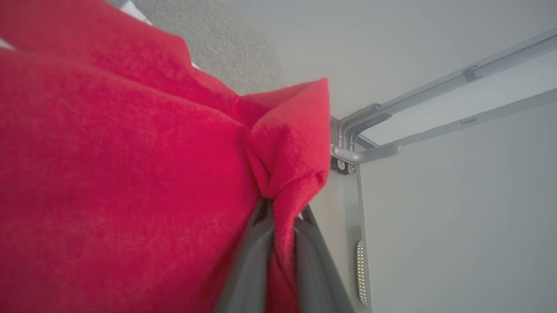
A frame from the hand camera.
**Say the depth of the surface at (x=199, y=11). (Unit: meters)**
It's about 0.184 meters away.

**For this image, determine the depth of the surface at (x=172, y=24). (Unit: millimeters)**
The surface at (x=172, y=24) sits about 163 millimeters away.

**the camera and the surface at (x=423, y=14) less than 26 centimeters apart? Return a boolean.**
false

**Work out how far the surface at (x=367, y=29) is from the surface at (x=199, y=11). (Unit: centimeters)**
Straight line: 43.7 centimeters.

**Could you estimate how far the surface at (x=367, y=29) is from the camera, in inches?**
19.0 inches from the camera.

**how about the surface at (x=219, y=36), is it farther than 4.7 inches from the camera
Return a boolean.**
true

